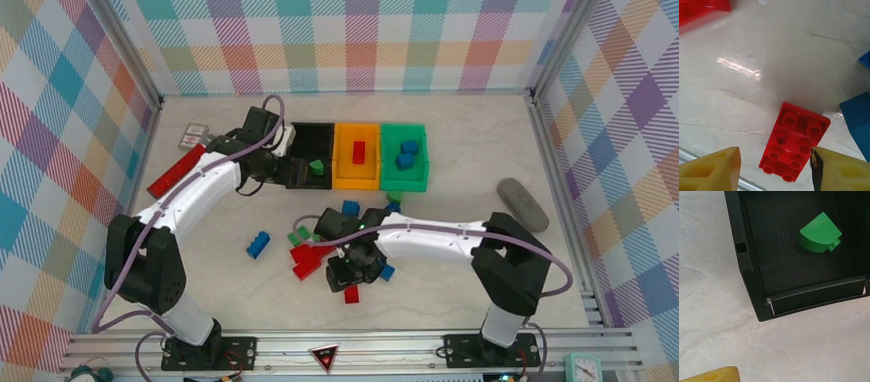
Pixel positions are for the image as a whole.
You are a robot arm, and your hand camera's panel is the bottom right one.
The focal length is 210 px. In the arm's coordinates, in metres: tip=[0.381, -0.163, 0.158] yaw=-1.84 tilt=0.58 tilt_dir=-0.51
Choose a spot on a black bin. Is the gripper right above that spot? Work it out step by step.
Black bin: pixel (751, 265)
Going straight down, the gripper lands at: (785, 344)
Gap right in the image ≈ -0.030 m
Gap up in the image ≈ 0.063 m
Image right, in the arm's axes = (cos(yaw), sin(yaw)) = (cos(-1.84), sin(-1.84)) = (-0.266, -0.964)
Image up, in the arm's axes = (-sin(yaw), cos(yaw)) = (0.964, -0.266)
Move = gap right × image right + gap up × image up = -0.030 × (-0.266, -0.964) + 0.063 × (0.964, -0.266) = (0.069, 0.012) m
New position = tip + move = (0.381, -0.163) + (0.069, 0.012) = (0.450, -0.151) m
Length of the move = √(0.069² + 0.012²) = 0.070 m
Lined up (within 0.02 m)? 0.070 ≥ 0.02, so no
